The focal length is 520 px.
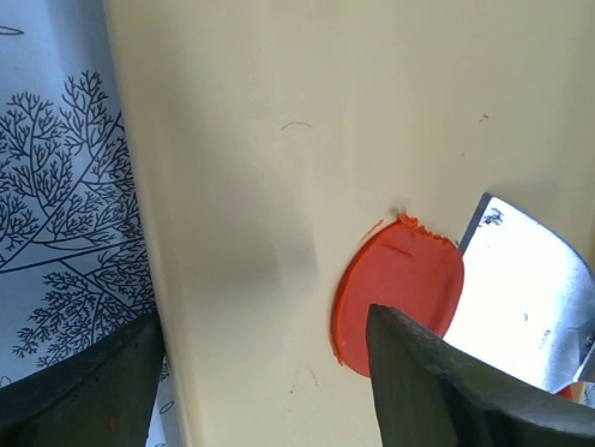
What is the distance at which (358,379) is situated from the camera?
0.200m

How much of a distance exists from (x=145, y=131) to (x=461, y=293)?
145 mm

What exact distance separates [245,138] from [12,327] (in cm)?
7.9

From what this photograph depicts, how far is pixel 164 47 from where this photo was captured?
0.126 meters

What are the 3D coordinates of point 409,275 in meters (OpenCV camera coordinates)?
(0.042, 0.020, 0.195)

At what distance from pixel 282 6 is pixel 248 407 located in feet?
0.414

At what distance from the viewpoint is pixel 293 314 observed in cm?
17.3

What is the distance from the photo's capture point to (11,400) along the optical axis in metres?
0.075

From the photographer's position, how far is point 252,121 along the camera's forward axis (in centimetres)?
14.4

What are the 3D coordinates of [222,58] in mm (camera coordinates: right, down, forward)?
(-20, -42, 134)

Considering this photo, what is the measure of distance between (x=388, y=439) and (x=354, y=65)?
0.104 metres

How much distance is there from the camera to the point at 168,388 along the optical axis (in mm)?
158

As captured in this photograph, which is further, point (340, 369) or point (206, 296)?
point (340, 369)

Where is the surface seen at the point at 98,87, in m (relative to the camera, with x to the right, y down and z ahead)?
(-0.048, -0.032, 0.122)

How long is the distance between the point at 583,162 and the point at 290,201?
0.151 meters

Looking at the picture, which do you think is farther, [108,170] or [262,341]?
[262,341]

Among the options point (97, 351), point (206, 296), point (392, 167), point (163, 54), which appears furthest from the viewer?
point (392, 167)

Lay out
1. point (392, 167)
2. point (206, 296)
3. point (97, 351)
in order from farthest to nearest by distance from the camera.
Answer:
1. point (392, 167)
2. point (206, 296)
3. point (97, 351)

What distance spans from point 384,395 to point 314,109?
0.268 feet

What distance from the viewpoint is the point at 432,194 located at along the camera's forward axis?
19.0 centimetres

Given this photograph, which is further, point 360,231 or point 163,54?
point 360,231

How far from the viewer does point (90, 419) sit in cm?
8.8

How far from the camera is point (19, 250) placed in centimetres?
12.3
